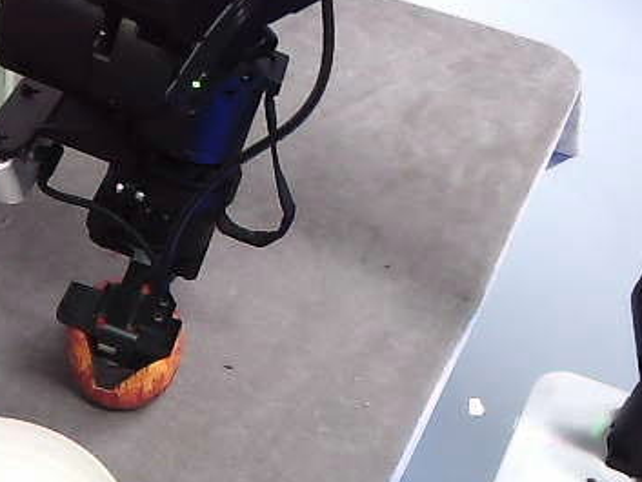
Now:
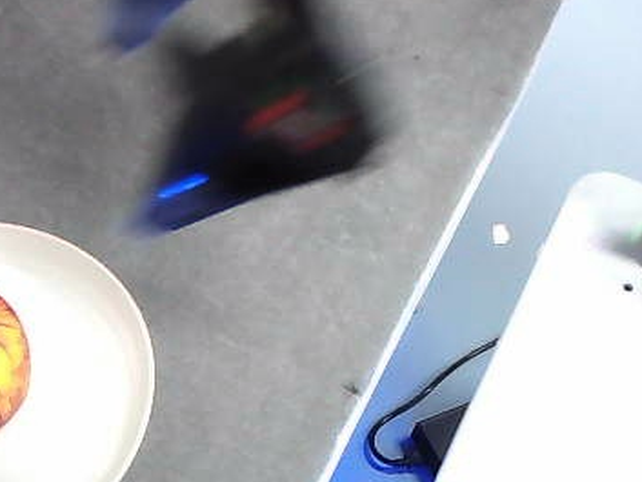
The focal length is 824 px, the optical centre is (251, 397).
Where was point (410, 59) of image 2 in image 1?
[381, 267]
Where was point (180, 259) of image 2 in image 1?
[168, 450]
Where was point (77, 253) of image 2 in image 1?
[70, 446]
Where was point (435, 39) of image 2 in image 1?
[403, 250]
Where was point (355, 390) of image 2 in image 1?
out of view
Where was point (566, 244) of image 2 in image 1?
[531, 439]
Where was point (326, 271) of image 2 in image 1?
[306, 463]
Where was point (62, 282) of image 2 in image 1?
[55, 474]
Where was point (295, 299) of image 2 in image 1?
out of view
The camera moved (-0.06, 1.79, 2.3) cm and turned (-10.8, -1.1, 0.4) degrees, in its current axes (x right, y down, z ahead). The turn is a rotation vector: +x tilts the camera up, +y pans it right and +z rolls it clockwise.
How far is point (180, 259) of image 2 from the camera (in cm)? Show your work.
Match in image 1: (168, 450)
Lens distortion: small
Without the rotation = (168, 450) rotated by (10.8, 1.1, -0.4) degrees = (183, 295)
Parallax in y = 295 - 259 = 36 px
Pixels from centre = 295 - 397 = -102 px
Depth = (focal length · move down - pixels from centre · move ahead) / parallax = (824 · 1.79 - (-102) · 2.3) / 36 = (1474.96 - (-234.6)) / 36 = 1709.56 / 36 = 47.5 cm
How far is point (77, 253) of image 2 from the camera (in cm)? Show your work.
Match in image 1: (70, 446)
Lens distortion: small
Without the rotation = (70, 446) rotated by (10.8, 1.1, -0.4) degrees = (85, 291)
Parallax in y = 291 - 253 = 38 px
Pixels from centre = 291 - 397 = -106 px
Depth = (focal length · move down - pixels from centre · move ahead) / parallax = (824 · 1.79 - (-106) · 2.3) / 38 = (1474.96 - (-243.8)) / 38 = 1718.76 / 38 = 45.2 cm
